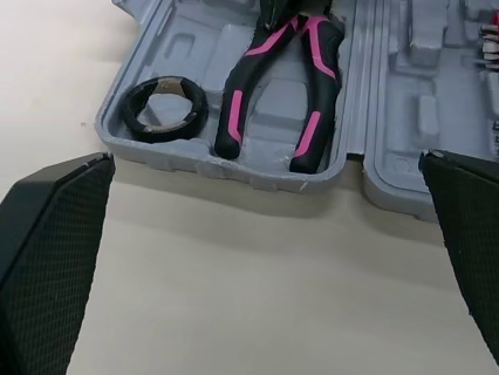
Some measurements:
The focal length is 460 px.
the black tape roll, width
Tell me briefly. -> The width of the black tape roll is 4.4 cm.
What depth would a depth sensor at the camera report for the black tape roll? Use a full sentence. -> The camera's distance to the black tape roll comes out to 24.1 cm.
